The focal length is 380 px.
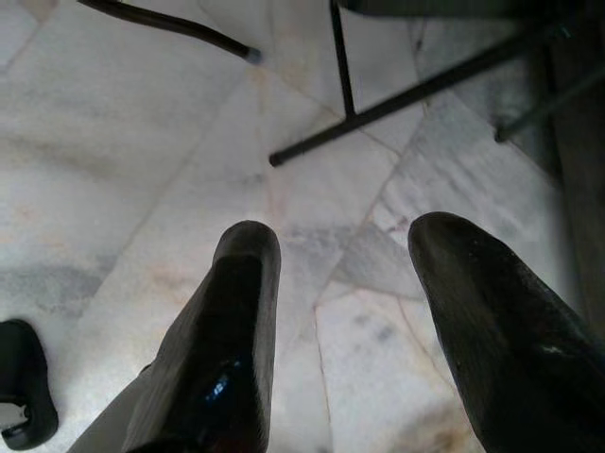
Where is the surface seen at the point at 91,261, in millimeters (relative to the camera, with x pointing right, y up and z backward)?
(-343, -63, -616)

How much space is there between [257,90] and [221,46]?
91 mm

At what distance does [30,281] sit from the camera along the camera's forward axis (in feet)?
1.982

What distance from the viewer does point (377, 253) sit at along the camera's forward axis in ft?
2.229

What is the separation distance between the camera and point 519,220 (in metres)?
0.727

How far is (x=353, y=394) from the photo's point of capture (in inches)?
25.98

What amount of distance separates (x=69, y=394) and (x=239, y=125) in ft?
1.701

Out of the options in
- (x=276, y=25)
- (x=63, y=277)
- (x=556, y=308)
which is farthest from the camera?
(x=276, y=25)

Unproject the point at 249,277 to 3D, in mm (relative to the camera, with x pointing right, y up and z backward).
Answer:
(-10, -10, -70)

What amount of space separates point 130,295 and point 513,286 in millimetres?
649

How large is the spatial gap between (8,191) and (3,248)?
0.093 metres

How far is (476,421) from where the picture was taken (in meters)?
0.073

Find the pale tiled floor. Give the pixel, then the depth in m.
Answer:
[113,124], 0.636 m

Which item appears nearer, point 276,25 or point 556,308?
point 556,308

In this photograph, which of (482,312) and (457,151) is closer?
(482,312)

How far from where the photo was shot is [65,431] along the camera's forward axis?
60.0 centimetres

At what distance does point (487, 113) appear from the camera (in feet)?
2.383

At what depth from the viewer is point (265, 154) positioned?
66.2 centimetres
